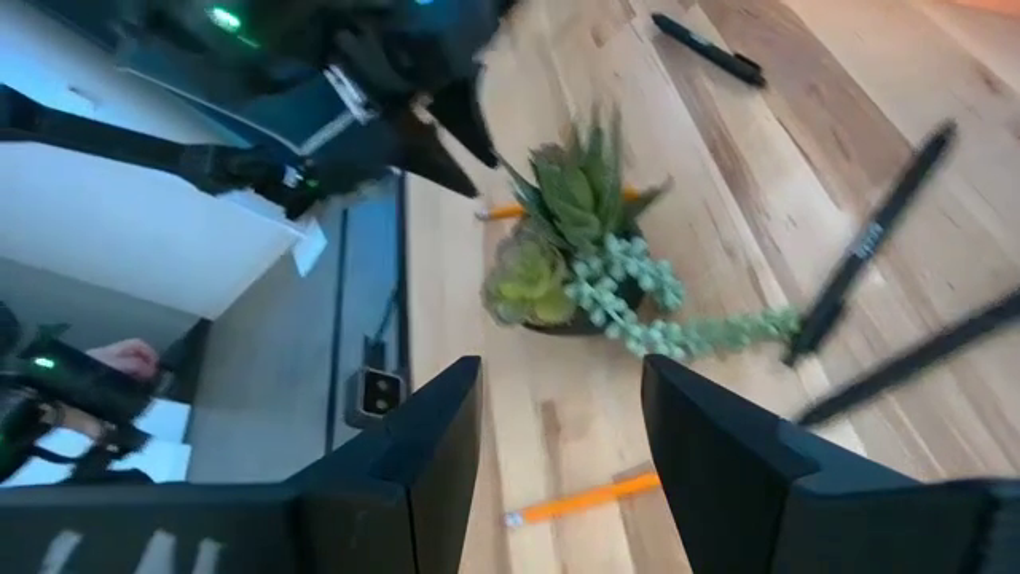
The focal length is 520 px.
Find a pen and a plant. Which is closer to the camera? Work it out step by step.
Pen: pixel (819, 319), depth ≈ 26.0 cm
Plant: pixel (526, 297), depth ≈ 30.8 cm
Compare the depths: 26.0 < 30.8
Closer: pen
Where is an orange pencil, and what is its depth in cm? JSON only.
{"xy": [539, 512], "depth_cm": 33.4}
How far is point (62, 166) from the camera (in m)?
2.468
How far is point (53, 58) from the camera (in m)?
2.312
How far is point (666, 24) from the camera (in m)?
0.412
